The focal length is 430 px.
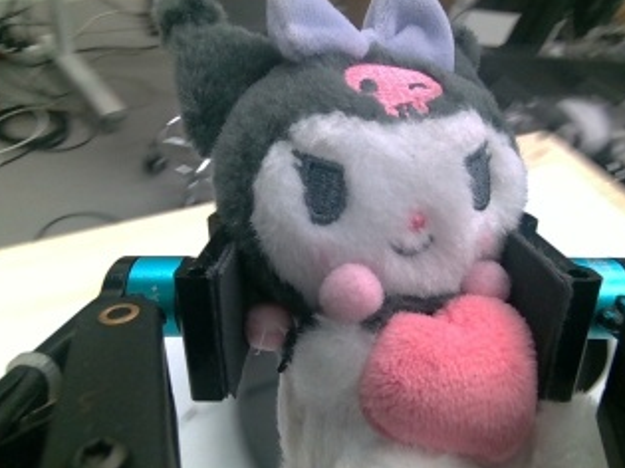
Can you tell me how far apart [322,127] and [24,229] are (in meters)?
1.205

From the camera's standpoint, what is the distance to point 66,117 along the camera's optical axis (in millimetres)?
1354

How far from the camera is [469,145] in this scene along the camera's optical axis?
7.8 cm

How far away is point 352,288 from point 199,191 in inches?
49.29

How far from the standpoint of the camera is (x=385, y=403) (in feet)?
0.214

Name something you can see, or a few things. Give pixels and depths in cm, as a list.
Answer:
- fluffy plush toy (375, 240): 7.6 cm

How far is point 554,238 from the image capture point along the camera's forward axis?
0.428 m

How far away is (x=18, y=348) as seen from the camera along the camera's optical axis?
24.2 cm

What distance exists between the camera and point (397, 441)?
67mm

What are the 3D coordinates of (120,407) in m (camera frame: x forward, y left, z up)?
(0.052, 0.023, -0.021)

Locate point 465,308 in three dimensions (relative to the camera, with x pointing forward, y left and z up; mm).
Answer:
(76, -28, -13)

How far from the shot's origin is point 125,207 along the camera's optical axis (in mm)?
1170

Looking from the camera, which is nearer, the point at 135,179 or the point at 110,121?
the point at 135,179

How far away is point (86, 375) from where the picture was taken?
0.187 ft

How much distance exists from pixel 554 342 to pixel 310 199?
48mm

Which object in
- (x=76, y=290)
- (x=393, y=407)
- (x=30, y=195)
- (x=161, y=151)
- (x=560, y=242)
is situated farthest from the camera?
(x=161, y=151)

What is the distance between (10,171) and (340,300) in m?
1.365

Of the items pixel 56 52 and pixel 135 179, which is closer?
pixel 135 179
